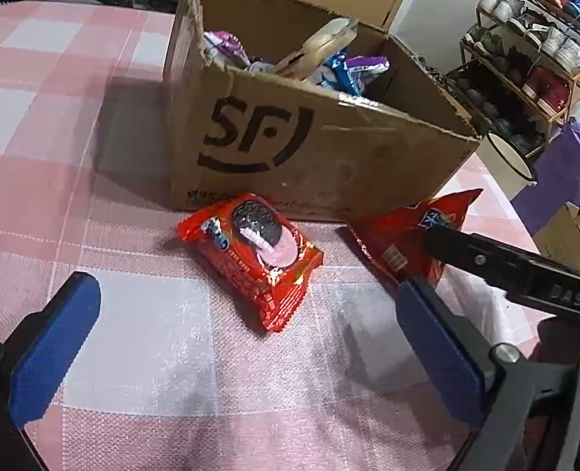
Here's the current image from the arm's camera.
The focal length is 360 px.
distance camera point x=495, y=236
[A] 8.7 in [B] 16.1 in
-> [B]
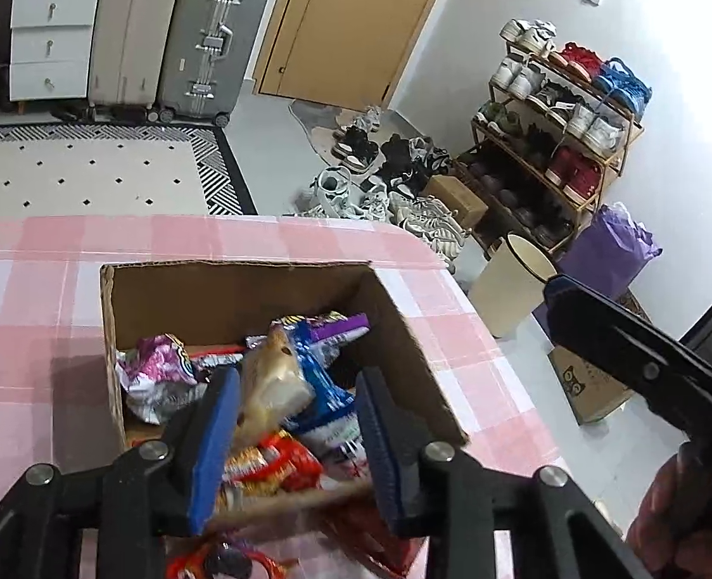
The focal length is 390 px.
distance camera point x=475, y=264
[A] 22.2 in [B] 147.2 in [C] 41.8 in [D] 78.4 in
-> [D]
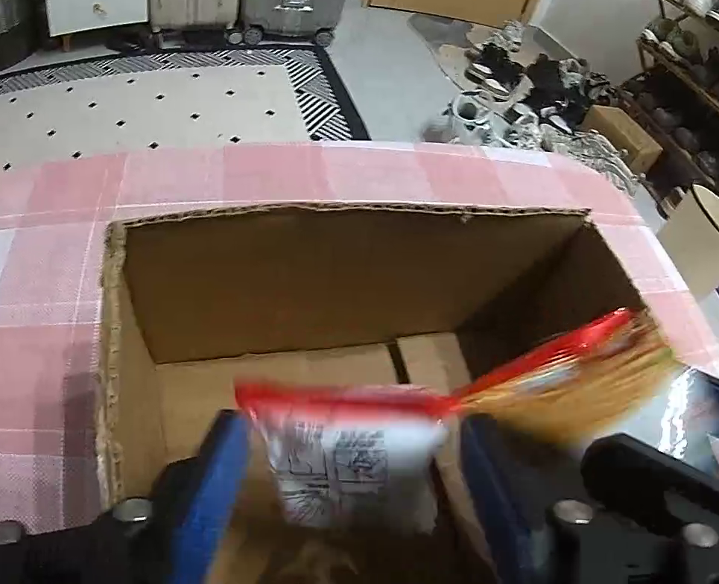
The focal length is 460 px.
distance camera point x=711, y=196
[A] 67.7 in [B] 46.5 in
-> [B]
